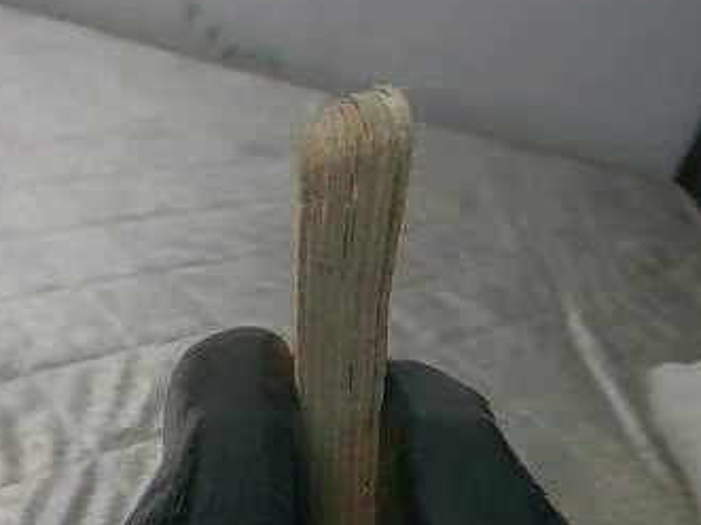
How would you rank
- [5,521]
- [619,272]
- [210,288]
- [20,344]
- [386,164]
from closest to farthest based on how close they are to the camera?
[386,164] < [5,521] < [20,344] < [210,288] < [619,272]

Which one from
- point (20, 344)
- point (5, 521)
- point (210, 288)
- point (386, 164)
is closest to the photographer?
point (386, 164)

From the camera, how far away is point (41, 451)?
0.57 meters

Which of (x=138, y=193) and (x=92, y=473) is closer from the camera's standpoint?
(x=92, y=473)

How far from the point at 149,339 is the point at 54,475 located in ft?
0.58

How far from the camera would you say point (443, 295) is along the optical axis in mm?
925

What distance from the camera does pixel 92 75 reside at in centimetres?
116.4

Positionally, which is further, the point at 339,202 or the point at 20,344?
the point at 20,344

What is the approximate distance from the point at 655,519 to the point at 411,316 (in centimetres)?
28.9

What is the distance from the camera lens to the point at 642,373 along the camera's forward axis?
35.96 inches

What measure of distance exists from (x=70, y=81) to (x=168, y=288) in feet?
1.58

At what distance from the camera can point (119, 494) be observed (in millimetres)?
555

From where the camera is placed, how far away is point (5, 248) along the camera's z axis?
761 millimetres

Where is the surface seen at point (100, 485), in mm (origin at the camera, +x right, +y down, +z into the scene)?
(-168, 150, 557)

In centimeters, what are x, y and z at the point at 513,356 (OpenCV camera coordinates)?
(15.9, 9.4, 86.3)

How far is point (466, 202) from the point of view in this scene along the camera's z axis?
116.1cm

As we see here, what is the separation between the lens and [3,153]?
2.973 feet

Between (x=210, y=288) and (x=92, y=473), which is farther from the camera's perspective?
(x=210, y=288)

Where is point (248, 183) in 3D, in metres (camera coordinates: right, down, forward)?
(-0.121, -0.093, 1.018)

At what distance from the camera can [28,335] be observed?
0.67 metres

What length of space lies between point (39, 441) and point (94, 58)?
0.78 metres

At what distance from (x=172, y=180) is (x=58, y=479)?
0.48 m

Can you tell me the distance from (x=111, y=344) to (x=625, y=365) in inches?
20.90
